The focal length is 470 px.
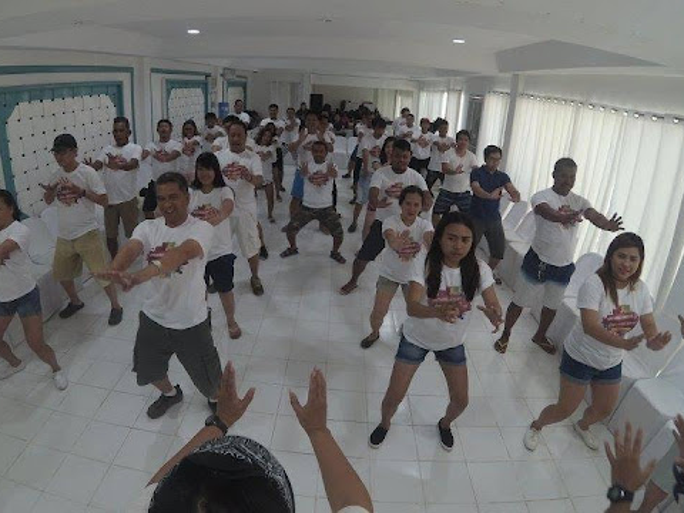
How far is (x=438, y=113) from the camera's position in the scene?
582 inches

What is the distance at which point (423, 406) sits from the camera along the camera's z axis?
3675 millimetres

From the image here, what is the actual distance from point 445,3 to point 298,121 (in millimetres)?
8887

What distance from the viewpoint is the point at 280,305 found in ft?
16.6

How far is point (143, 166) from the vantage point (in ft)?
24.4

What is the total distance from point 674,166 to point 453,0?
2.69m

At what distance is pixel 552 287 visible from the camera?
4.28 m

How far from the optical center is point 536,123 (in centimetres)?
692

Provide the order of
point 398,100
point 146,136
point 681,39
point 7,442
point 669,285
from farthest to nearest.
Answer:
point 398,100 > point 146,136 > point 669,285 > point 7,442 > point 681,39

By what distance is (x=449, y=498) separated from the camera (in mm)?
2916

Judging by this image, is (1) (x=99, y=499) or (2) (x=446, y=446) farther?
(2) (x=446, y=446)

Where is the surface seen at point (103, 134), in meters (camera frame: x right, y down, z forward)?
(-3.48, -1.78, 6.56)

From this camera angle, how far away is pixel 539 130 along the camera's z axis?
6.83 metres

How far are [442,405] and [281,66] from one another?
33.5 feet

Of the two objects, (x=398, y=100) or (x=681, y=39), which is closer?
(x=681, y=39)

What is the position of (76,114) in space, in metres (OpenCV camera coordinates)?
(-3.46, -1.85, 5.83)

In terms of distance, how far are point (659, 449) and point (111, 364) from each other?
405 cm

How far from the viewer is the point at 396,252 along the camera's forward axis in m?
3.79

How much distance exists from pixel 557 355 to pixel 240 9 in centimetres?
398

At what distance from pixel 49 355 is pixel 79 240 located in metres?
1.12

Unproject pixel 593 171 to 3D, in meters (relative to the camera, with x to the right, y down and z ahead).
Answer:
(2.64, -0.90, 5.25)

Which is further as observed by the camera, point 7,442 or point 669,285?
point 669,285

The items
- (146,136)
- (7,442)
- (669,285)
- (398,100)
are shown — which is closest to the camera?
(7,442)
